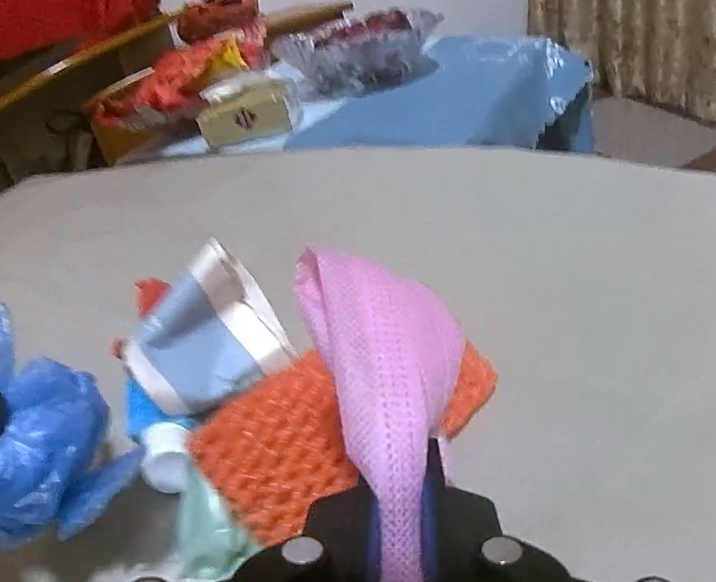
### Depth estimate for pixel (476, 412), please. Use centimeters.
About 22.8 centimeters

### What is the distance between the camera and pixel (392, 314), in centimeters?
About 13.2 centimeters

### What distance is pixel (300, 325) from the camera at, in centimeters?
About 31.0 centimeters

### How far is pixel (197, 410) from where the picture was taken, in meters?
About 0.246 meters

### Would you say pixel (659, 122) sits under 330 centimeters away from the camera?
Yes

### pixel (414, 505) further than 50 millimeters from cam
Yes

